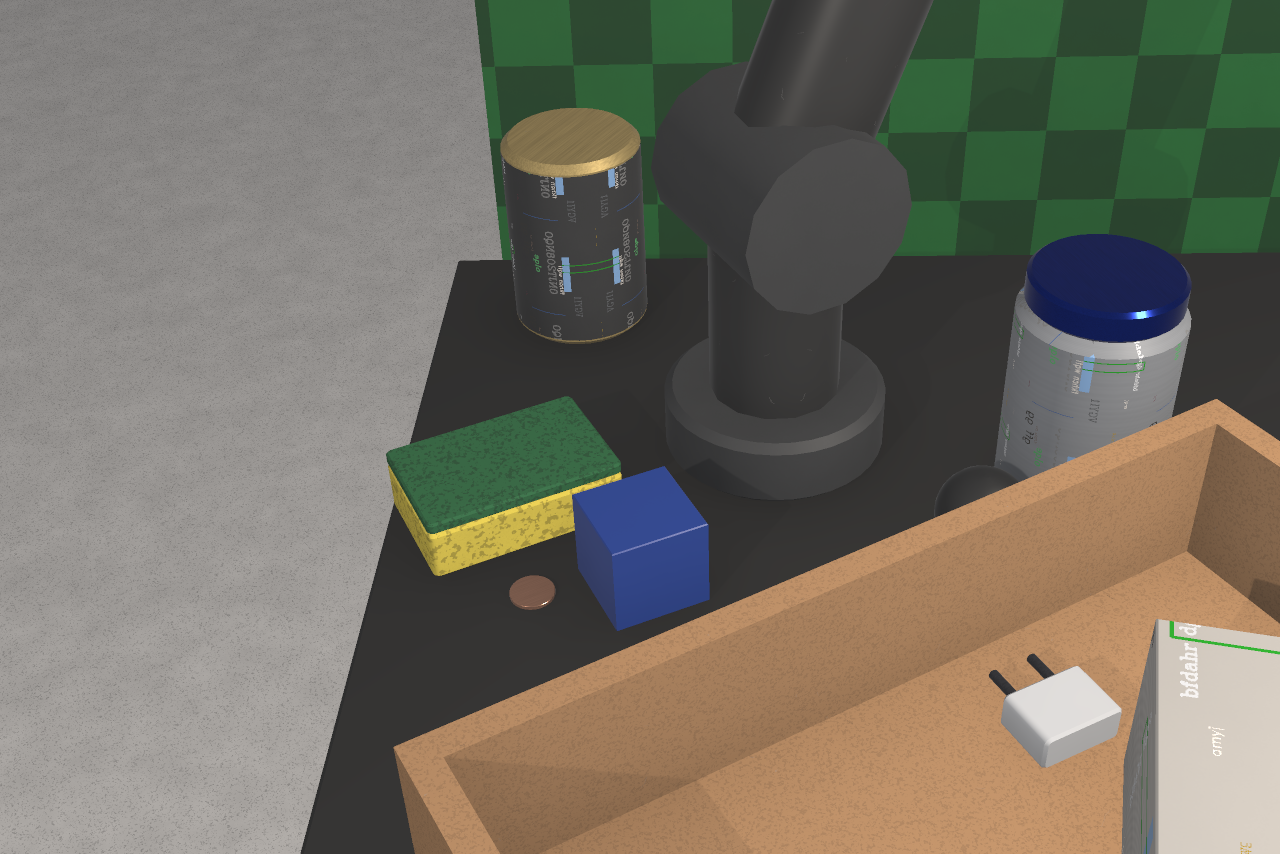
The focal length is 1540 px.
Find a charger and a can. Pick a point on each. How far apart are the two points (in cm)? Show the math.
Charger: pixel (1057, 713), depth ≈ 59.8 cm
Can: pixel (576, 224), depth ≈ 80.0 cm
Offset across the image ≈ 29.1 cm
Depth offset = 80.0 - 59.8 = 20.2 cm
Distance = √(offset across the image² + depth offset²) = √(29.1² + 20.2²) = 35.4 cm
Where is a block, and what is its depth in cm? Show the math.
Position in the image: (641, 547)
Opposite edges: (621, 480), (665, 614)
Size in the image = √((665 - 621)² + (614 - 480)²) = 141 px
Actual size ≈ 6.2 cm
Depth = focal length × actual size / size in the image = 1540 × 6.2 / 141 = 67.7 cm
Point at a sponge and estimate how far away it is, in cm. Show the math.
Position in the image: (498, 483)
Opposite edges: (402, 517), (609, 448)
Size in the image = √((609 - 402)² + (517 - 448)²) = 218 px
Actual size ≈ 10.1 cm
Depth = focal length × actual size / size in the image = 1540 × 10.1 / 218 = 71.3 cm
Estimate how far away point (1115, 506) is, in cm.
64.5
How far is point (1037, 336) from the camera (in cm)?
65.8
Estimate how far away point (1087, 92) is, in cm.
107.2
